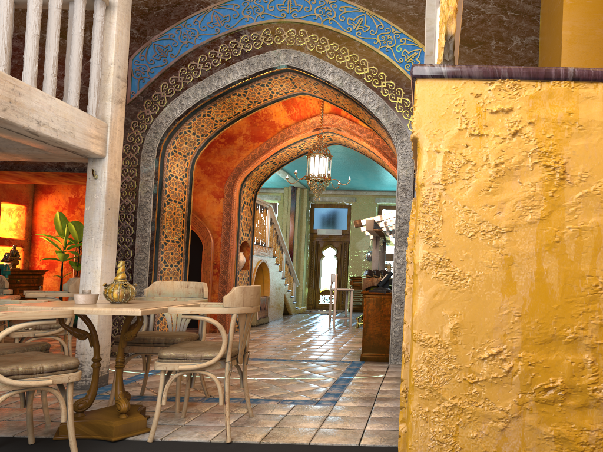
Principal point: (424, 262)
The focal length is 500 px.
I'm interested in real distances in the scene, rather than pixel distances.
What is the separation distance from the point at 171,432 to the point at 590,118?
3.85 meters

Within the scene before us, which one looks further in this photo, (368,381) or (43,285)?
(43,285)

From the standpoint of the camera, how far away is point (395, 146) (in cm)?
751

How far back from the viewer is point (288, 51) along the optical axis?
294 inches

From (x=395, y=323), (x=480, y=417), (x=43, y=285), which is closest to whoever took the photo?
(x=480, y=417)

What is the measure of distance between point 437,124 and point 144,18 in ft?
26.3

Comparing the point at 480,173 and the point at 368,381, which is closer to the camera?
the point at 480,173

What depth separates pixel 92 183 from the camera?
17.6ft

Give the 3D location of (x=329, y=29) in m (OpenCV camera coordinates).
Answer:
(-1.46, -3.51, 7.58)

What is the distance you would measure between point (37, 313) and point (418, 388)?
2.76m

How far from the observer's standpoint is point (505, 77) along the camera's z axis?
166cm

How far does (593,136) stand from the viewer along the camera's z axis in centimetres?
166

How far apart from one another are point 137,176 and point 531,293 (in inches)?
300

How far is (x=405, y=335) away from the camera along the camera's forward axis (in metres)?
1.72

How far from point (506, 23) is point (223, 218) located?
269 inches

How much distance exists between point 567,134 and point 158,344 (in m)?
4.23

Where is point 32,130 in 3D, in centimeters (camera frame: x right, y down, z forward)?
(-343, -114, 438)

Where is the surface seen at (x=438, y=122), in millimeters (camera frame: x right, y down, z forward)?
(45, -462, 1665)

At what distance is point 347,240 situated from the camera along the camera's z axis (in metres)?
18.7

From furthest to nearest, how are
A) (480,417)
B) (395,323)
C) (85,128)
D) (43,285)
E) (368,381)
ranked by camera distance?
1. (43,285)
2. (395,323)
3. (368,381)
4. (85,128)
5. (480,417)

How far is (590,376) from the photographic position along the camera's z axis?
1.63 metres

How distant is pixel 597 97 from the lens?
1.67 m

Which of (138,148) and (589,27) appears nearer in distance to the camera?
(589,27)
